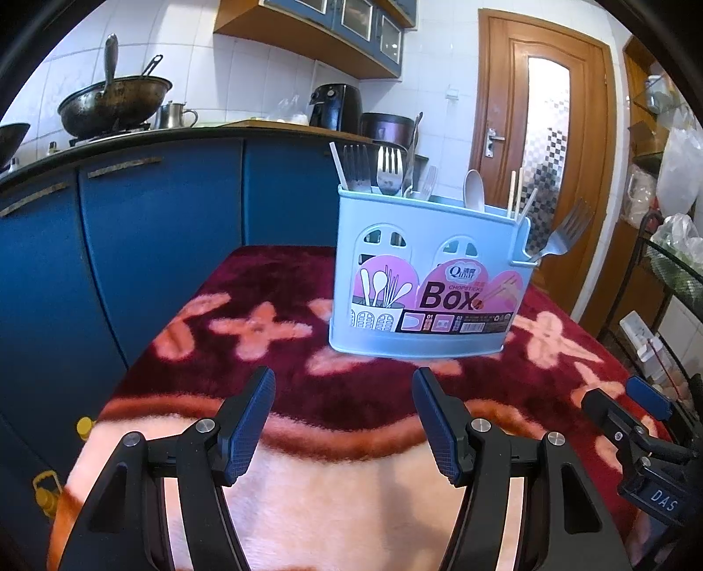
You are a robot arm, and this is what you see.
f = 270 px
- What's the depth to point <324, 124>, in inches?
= 39.1
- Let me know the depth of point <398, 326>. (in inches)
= 9.0
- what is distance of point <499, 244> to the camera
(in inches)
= 7.5
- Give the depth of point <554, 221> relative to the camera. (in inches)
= 45.0
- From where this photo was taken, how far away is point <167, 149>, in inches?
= 14.7
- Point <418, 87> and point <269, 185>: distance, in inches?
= 52.1
